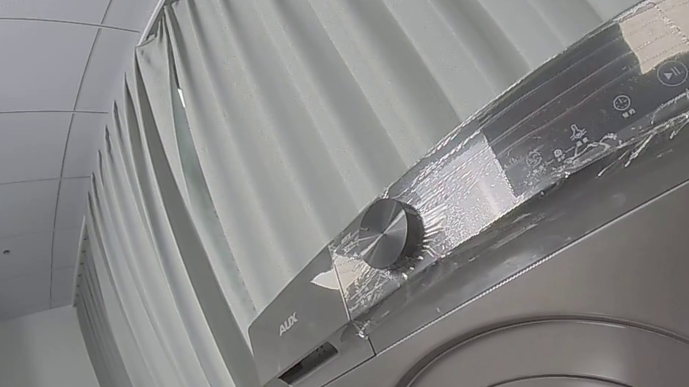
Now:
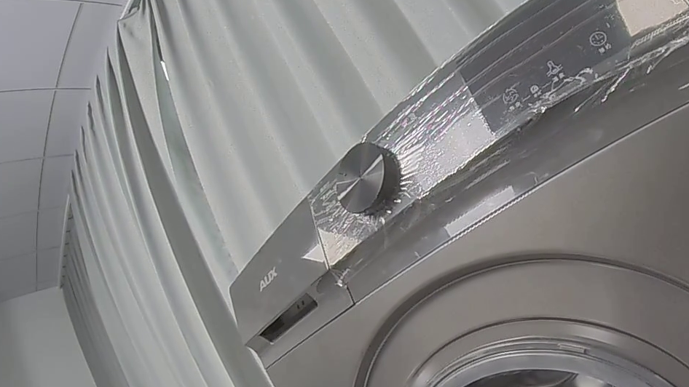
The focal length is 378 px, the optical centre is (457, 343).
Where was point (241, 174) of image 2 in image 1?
[257, 206]
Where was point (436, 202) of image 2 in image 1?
[459, 261]
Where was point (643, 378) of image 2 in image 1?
out of view
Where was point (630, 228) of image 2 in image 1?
[650, 291]
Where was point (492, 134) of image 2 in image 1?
[516, 196]
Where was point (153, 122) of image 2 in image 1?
[170, 151]
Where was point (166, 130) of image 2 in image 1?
[183, 159]
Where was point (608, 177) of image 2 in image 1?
[630, 242]
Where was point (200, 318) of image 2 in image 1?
[214, 346]
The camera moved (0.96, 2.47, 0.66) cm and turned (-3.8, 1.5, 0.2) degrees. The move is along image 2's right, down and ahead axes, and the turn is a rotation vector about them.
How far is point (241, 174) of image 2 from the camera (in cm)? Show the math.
In image 1: (257, 206)
Lens distortion: too large to triangulate
Estimated depth ≈ 108.2 cm
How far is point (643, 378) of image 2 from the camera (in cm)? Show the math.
In image 1: out of view, so can't triangulate
Estimated depth ≈ 25.6 cm
